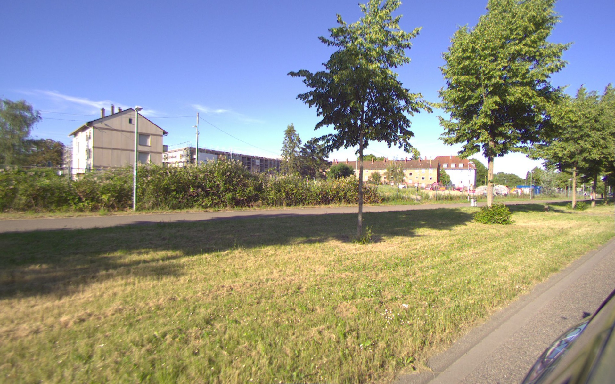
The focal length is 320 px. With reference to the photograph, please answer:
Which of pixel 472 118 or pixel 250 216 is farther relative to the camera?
pixel 472 118

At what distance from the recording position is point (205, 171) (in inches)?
675

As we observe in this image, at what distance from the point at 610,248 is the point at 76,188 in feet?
60.6

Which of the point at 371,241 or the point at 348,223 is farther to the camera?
the point at 348,223

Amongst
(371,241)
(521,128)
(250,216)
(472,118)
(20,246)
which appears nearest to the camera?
(20,246)

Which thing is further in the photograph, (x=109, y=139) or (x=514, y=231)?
(x=109, y=139)

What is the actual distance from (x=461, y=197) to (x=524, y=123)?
22869 mm

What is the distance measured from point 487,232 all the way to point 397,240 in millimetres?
4304

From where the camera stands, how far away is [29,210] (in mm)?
11988

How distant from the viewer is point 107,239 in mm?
7747

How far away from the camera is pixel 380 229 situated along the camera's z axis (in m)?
11.6

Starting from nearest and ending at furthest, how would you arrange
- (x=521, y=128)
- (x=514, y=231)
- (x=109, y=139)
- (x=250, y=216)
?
(x=514, y=231), (x=250, y=216), (x=521, y=128), (x=109, y=139)

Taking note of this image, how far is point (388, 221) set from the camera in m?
13.7

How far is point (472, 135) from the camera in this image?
17664mm

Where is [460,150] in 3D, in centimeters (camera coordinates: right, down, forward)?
(889, -208, 1803)

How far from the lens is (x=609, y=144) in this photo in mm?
27890

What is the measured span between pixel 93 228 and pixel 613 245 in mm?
14754

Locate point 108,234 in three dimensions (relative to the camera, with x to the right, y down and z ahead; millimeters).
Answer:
(-5114, 1155, 8346)

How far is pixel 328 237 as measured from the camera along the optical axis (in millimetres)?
9386

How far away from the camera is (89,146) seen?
47.8 m

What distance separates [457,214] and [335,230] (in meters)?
10.9

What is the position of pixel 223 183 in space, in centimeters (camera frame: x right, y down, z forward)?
(-432, -25, 1726)

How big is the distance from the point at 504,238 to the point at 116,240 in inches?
426
